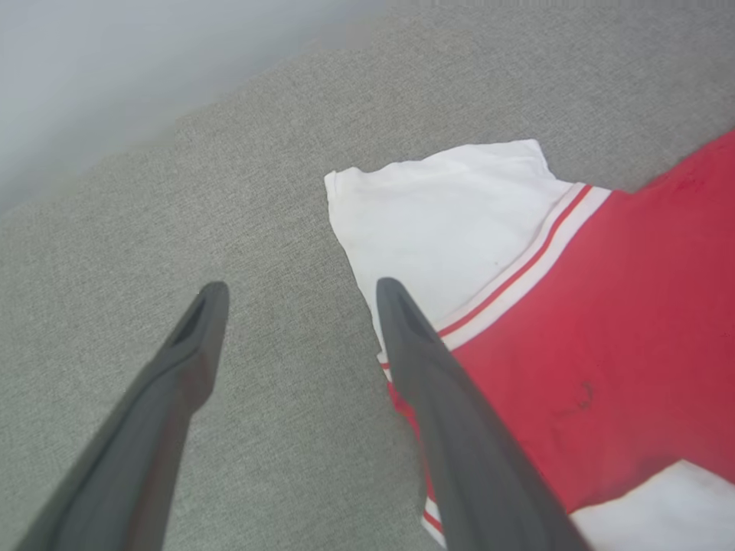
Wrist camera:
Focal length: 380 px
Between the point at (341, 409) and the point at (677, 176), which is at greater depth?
The point at (677, 176).
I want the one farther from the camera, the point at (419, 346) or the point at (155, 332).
The point at (155, 332).
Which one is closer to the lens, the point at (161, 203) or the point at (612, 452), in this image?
The point at (612, 452).
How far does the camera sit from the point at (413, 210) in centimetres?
24.0 cm.
